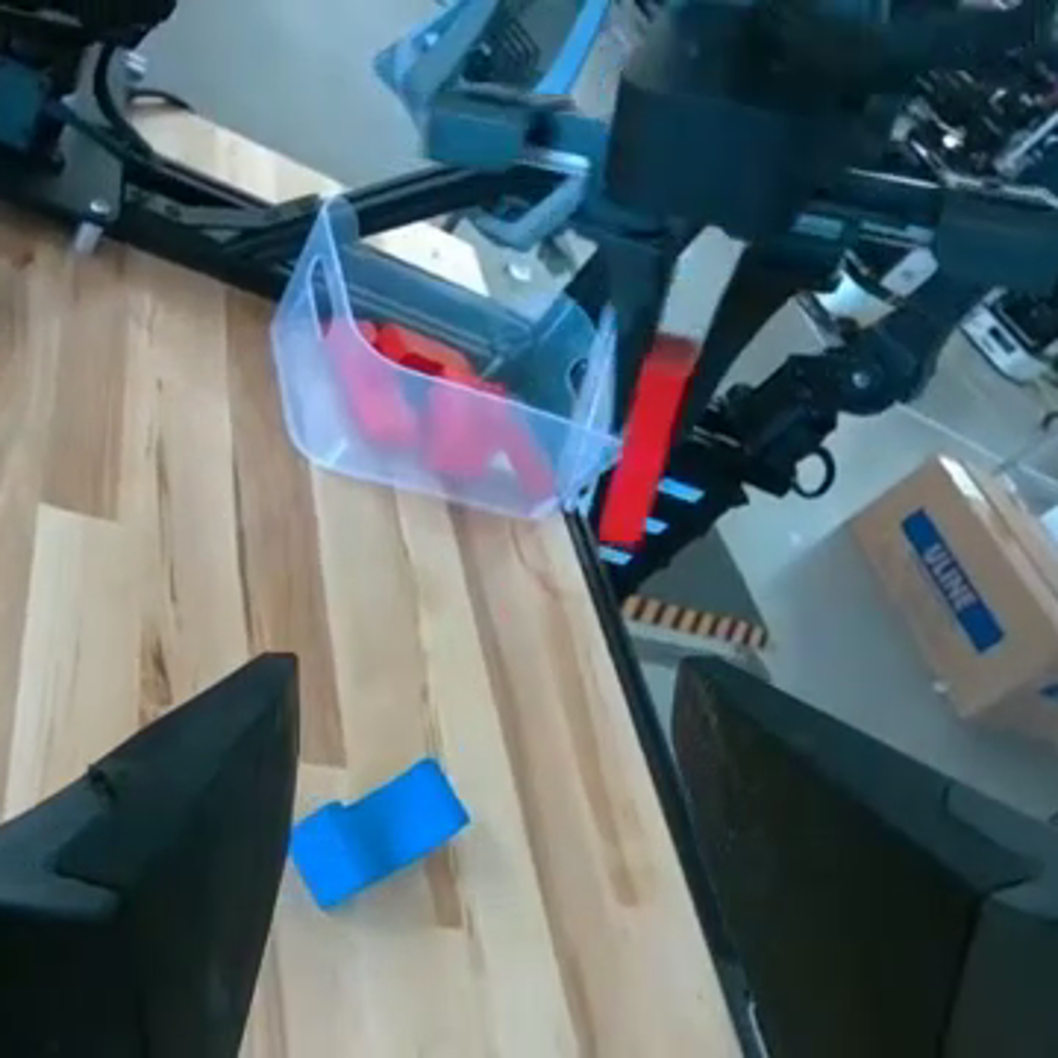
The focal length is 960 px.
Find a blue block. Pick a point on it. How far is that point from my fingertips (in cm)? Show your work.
Where the fingertips would meet: at (506, 704), depth ≈ 11.0 cm
Blue block: at (362, 839), depth ≈ 34.4 cm
Ahead = object depth - fingertip depth = 34.4 - 11.0 = 23.4 cm
Right of the fingertips ≈ -3.0 cm
Down from the fingertips ≈ 9.0 cm
Distance = √(ahead² + right² + down²) = √(23.4² + (-3.0)² + 9.0²) = 25.2 cm
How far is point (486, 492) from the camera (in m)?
0.544
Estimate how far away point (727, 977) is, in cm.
43.2
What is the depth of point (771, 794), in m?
0.086
